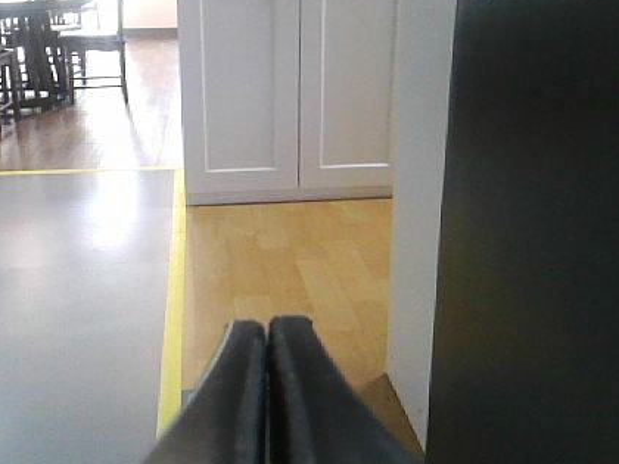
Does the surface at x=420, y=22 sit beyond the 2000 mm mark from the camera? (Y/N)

N.

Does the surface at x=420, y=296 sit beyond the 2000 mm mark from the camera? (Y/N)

N.

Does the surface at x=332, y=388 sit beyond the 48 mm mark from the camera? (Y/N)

Y.

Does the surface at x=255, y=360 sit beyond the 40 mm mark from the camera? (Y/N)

Y.

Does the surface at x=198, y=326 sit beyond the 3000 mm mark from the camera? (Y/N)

N.

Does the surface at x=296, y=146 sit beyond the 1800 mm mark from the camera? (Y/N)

Y.

